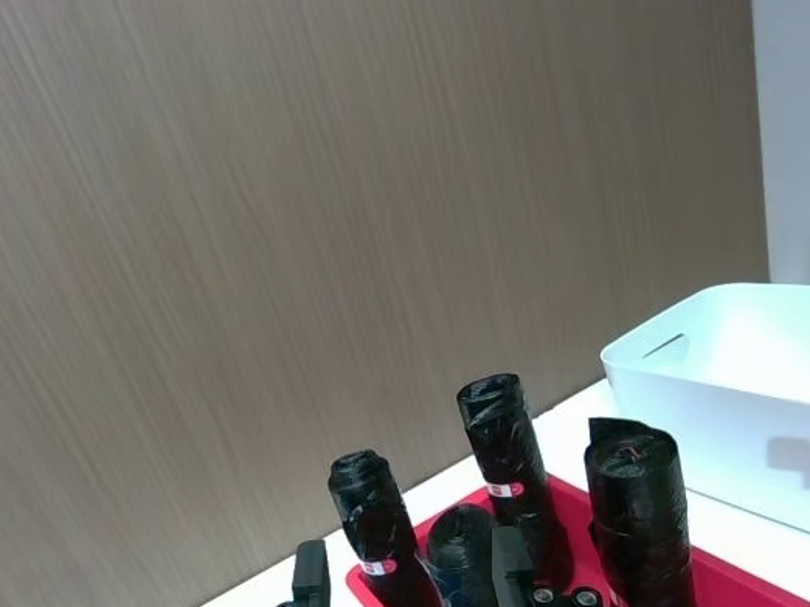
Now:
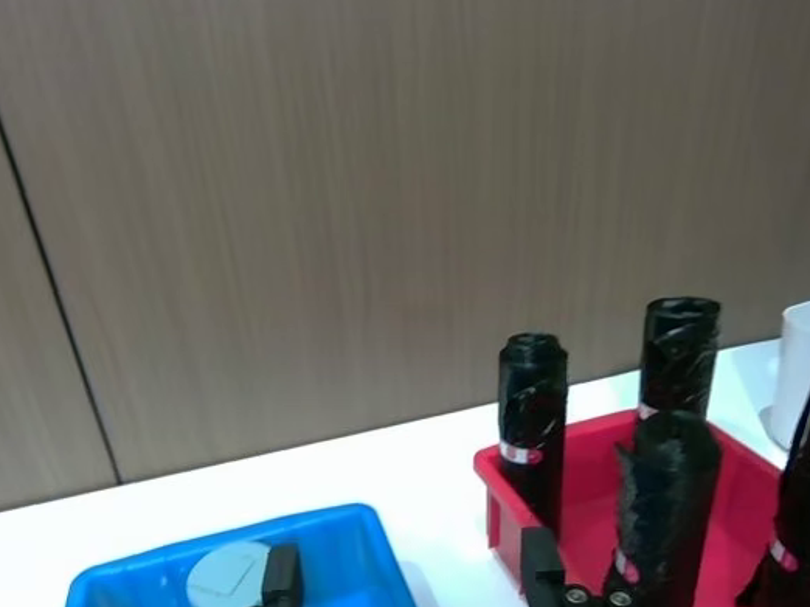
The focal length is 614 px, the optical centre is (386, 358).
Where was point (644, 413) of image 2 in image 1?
[490, 490]
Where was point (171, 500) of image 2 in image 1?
out of view
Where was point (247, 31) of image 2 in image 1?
[39, 246]
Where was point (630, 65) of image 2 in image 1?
[408, 176]
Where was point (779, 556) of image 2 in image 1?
[616, 602]
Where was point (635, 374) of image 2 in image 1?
hidden
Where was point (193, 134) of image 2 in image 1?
[12, 348]
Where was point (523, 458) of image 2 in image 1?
[380, 570]
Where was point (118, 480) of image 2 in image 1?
out of view
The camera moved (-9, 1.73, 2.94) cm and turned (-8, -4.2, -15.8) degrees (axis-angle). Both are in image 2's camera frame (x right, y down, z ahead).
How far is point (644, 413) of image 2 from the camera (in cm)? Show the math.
In image 1: (490, 490)
Lens distortion: small
Corrected for the turn = (490, 490) rotated by (8, 4.2, 15.8) degrees = (505, 434)
Disparity in x = 505 - 644 = -139 px
Pixels from centre = 505 - 386 = 119 px
Depth = (focal length × move right - pixels from centre × move ahead) / disparity = (614 × (-9) - 119 × 2.94) / (-139) = (-5526 - 349.86) / (-139) = -5875.86 / (-139) = 42.3 cm
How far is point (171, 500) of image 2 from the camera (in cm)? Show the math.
In image 1: out of view, so can't triangulate
Depth by eye ≈ 51.4 cm
